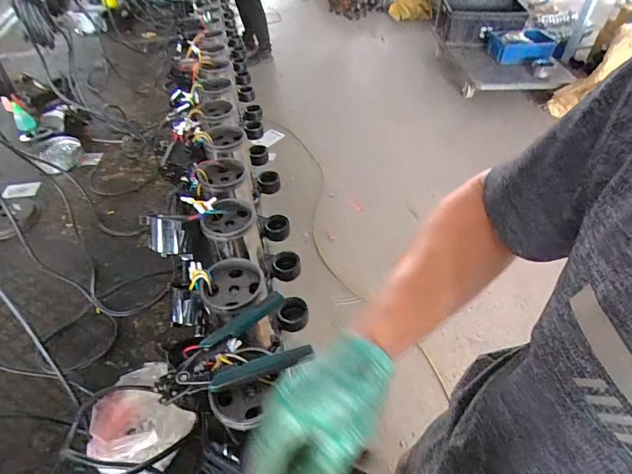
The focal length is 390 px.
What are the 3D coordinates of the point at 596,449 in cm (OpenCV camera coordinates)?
(15.1, 11.5, 21.1)

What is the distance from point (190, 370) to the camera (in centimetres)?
46.2

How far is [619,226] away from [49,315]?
33.65 inches

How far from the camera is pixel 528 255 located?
0.370 meters

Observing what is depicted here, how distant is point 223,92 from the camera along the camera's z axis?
0.948 m

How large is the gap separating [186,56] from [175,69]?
50mm

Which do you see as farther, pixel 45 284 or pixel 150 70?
pixel 150 70

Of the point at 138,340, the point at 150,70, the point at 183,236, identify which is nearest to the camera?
the point at 183,236

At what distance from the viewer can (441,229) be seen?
1.339 feet

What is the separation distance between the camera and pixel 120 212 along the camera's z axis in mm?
915

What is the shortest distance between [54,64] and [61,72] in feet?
0.086

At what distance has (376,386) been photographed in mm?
296

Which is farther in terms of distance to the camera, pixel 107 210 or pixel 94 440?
pixel 107 210

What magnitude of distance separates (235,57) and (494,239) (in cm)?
130.3

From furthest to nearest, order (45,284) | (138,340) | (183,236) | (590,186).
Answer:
1. (45,284)
2. (138,340)
3. (183,236)
4. (590,186)

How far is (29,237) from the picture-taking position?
2.830 ft

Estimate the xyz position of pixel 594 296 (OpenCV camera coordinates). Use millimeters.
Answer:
(159, 34, 224)

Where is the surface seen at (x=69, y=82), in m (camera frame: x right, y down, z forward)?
(-0.686, -0.429, 1.092)

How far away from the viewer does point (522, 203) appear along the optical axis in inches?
13.72

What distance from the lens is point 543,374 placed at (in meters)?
0.247

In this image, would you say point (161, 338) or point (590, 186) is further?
point (161, 338)

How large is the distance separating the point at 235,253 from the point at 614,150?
1.823 ft

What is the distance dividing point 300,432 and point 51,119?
1.190 m
